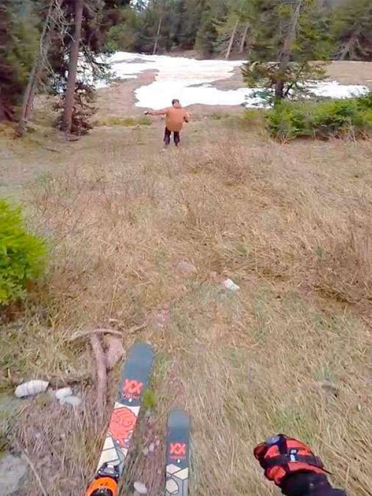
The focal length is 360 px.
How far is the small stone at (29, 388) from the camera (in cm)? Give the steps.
Edges: (14, 393), (49, 382)
True size ≈ 20.5 cm
Size in the image = sqrt((49 - 14)^2 + (393 - 382)^2) = 37 px
Depth = focal length * true size / size in the image = 360 * 20.5 / 37 = 199.5 cm
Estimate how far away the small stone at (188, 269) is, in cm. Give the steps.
Edges: (176, 269), (197, 269)
True size ≈ 17.9 cm
Size in the image = 197 - 176 = 21 px
Depth = focal length * true size / size in the image = 360 * 17.9 / 21 = 306.9 cm
